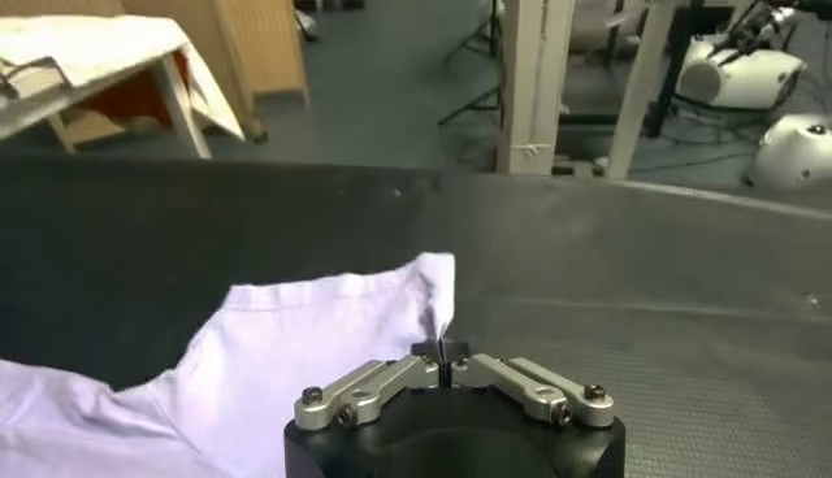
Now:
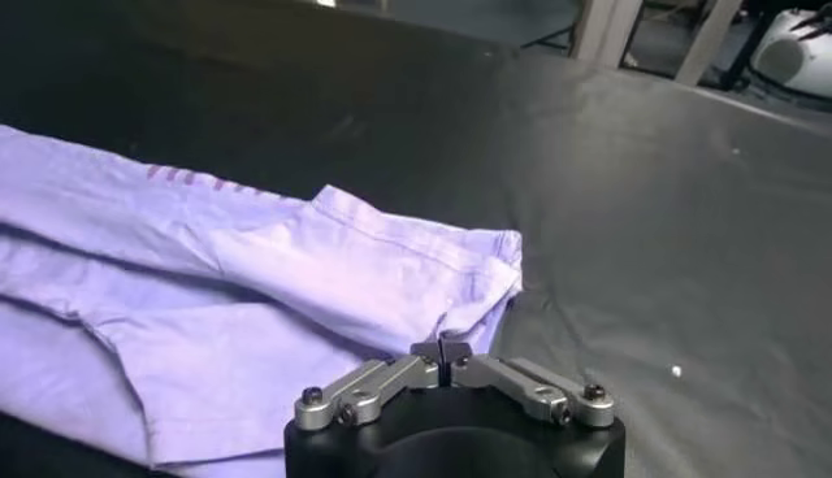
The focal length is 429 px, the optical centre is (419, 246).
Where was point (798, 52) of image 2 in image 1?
[715, 74]
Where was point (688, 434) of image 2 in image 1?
out of view
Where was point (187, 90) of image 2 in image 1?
out of view
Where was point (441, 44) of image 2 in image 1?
[330, 191]
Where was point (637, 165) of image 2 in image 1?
[684, 381]
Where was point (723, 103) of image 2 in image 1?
[749, 208]
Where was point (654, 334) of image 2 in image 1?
out of view
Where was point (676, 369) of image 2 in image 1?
out of view
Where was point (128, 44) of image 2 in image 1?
out of view
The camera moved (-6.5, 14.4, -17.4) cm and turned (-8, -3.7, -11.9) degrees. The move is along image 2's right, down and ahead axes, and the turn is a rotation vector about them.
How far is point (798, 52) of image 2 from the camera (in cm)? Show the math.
Match in image 1: (715, 74)
Lens distortion: small
Corrected for the turn = (715, 74) rotated by (8, 3.7, 11.9) degrees = (818, 66)
Disparity in x = 818 - 798 = 20 px
Pixels from centre = 818 - 419 = 399 px
Depth = (focal length · move right - pixels from centre · move ahead) / disparity = (429 · (-6.5) - 399 · (-17.4)) / 20 = (-2788.5 - (-6942.6)) / 20 = 4154.1 / 20 = 207.7 cm
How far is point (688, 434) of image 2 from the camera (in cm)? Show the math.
Match in image 1: out of view, so can't triangulate
Depth by eye ≈ 23.7 cm
